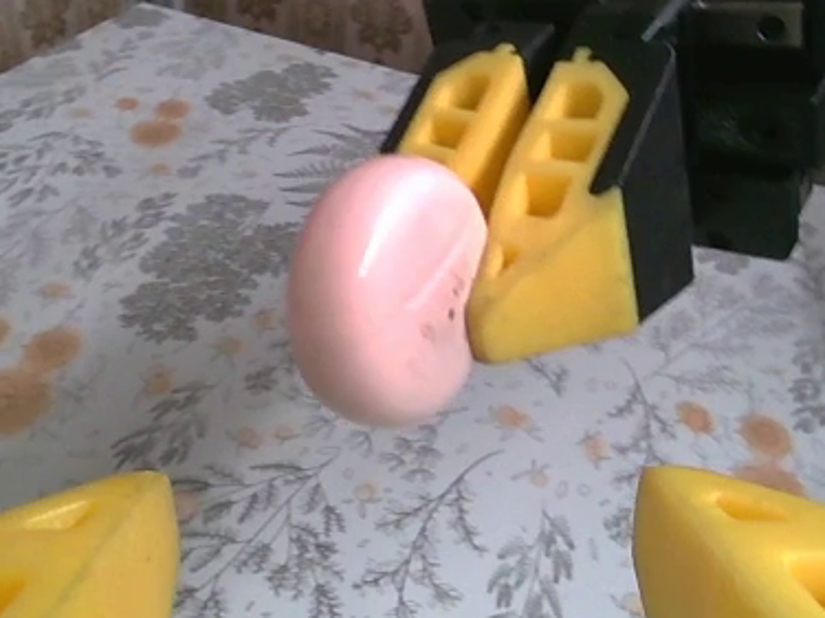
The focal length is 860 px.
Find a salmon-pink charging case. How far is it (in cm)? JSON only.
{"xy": [390, 247], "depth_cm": 14.6}
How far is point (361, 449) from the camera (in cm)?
44.2
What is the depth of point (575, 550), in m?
0.403
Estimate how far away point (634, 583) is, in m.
0.391
